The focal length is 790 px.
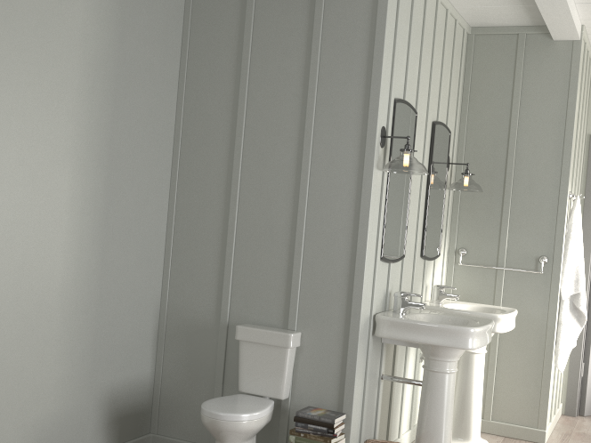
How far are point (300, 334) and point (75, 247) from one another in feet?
3.91

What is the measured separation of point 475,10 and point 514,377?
8.01 feet

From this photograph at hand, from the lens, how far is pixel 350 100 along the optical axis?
13.0 ft

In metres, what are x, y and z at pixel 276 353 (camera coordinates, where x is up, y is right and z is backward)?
(-0.67, -0.10, -3.96)

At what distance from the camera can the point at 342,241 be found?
3951mm

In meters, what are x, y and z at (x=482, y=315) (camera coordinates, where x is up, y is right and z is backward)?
(-0.55, 1.10, -4.60)

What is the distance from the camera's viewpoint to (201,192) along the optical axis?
14.1 feet

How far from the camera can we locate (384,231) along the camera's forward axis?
4.08 meters

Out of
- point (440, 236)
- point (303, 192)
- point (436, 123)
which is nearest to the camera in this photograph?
point (303, 192)

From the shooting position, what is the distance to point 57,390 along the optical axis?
3.66m

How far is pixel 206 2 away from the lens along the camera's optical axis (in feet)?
14.2

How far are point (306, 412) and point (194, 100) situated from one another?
5.85ft

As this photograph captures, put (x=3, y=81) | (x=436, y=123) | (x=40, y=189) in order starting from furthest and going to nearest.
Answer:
(x=436, y=123) → (x=40, y=189) → (x=3, y=81)

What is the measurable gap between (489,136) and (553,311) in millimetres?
1261

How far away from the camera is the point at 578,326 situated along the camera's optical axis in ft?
17.6

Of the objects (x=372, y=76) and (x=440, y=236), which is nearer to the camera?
(x=372, y=76)

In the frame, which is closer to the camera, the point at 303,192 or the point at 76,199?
the point at 76,199

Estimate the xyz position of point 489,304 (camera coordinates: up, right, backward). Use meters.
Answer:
(-0.57, 1.33, -5.38)

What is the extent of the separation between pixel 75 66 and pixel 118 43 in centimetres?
35

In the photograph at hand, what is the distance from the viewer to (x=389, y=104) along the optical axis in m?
4.03

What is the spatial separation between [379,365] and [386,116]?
1336 millimetres

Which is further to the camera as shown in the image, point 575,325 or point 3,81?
point 575,325

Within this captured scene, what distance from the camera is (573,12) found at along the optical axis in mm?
4699
